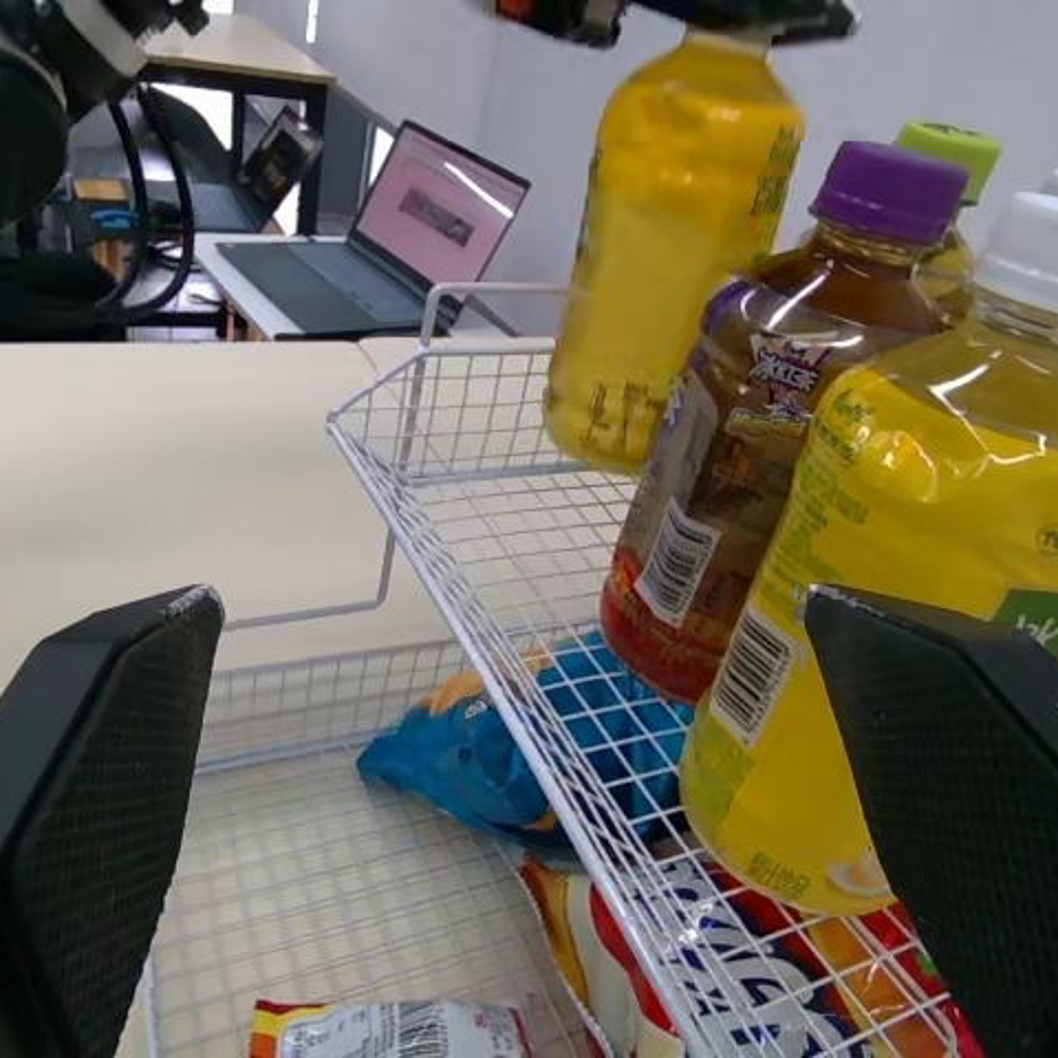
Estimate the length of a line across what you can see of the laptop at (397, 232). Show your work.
Physical size ≈ 34.7 cm
Edge pixels: (283, 310), (497, 166)
Size in the image = √((497 - 283)² + (310 - 166)²) = 258 px
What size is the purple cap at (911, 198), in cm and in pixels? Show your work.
Physical size ≈ 2.8 cm
Edge pixels: (830, 174), (955, 212)
Size in the image = √((955 - 830)² + (212 - 174)²) = 131 px
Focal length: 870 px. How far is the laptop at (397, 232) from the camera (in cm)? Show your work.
Distance from the camera = focal length · physical size / size in the image = 870 · 34.7 / 258 = 117.0 cm
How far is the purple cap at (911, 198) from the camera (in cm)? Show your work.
Distance from the camera = focal length · physical size / size in the image = 870 · 2.8 / 131 = 18.6 cm
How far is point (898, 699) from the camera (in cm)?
8.5
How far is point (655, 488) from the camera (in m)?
0.253
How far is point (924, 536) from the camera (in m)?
0.161
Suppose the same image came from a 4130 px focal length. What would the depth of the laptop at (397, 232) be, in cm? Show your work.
Distance from the camera = focal length · physical size / size in the image = 4130 · 34.7 / 258 = 555.5 cm
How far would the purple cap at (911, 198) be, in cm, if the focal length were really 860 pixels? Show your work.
Distance from the camera = focal length · physical size / size in the image = 860 · 2.8 / 131 = 18.4 cm
